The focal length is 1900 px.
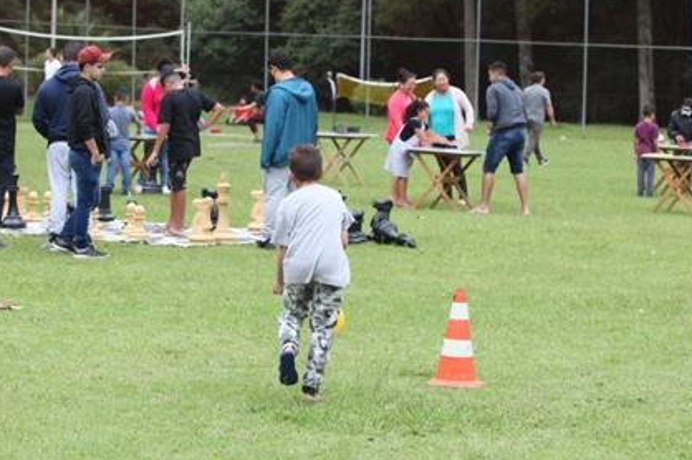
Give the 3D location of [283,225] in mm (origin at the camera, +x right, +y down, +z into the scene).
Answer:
(-351, -23, 10732)

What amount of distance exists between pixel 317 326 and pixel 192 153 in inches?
401

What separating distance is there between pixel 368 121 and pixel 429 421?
130 feet

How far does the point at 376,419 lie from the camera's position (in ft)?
33.9

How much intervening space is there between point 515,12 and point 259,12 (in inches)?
284

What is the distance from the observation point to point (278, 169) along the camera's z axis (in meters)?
18.3

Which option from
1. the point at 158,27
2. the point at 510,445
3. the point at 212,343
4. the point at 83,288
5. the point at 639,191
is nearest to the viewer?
the point at 510,445

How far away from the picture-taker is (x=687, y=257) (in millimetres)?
19920

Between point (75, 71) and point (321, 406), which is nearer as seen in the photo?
point (321, 406)

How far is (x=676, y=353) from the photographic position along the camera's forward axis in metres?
13.3

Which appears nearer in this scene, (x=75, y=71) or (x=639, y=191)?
(x=75, y=71)

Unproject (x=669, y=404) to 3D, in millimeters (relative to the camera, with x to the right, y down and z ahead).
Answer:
(1894, 1021, 11206)

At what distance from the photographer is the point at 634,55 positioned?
51.6 metres

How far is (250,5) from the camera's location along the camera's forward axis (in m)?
52.5

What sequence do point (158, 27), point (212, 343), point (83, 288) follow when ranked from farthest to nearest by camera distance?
point (158, 27) → point (83, 288) → point (212, 343)

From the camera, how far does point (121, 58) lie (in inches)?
1901

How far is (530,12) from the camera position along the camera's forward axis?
5302 centimetres

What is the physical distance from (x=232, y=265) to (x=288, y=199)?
23.5 ft

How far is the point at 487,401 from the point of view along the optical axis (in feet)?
36.3

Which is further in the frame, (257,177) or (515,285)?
(257,177)

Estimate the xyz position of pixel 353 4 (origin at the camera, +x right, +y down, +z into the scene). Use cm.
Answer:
(21, -636, 5326)

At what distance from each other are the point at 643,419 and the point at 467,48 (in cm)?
4311

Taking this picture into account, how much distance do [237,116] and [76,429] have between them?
3615 centimetres
